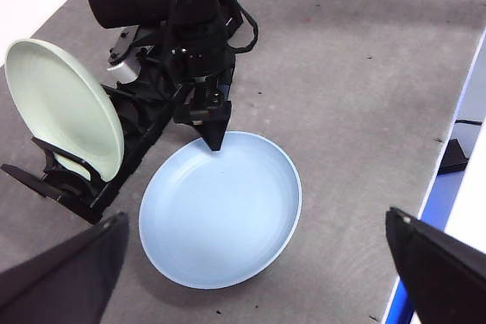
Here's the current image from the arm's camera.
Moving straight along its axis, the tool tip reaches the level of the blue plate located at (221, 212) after 31 centimeters.
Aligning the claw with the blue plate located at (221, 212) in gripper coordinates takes 4 centimeters left and 18 centimeters down.
